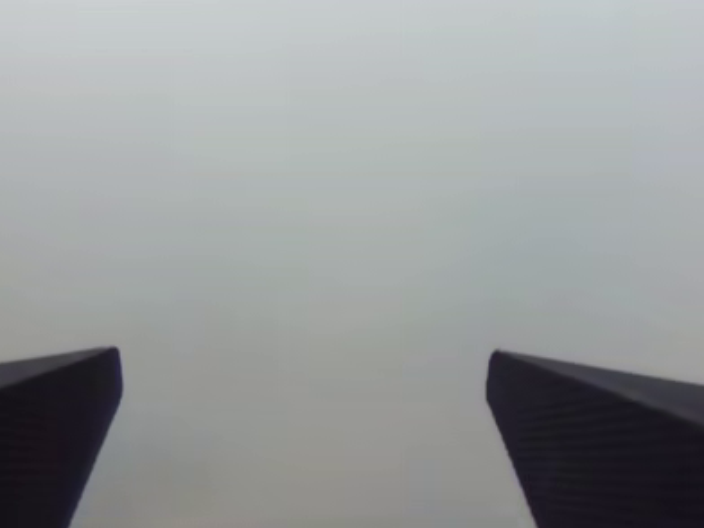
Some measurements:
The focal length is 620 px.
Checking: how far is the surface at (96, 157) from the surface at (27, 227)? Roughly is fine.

0.08 metres

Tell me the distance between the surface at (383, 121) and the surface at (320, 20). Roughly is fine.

0.10 metres

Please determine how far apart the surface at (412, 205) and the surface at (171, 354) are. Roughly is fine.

0.23 metres

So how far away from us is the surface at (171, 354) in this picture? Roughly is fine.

0.50 metres

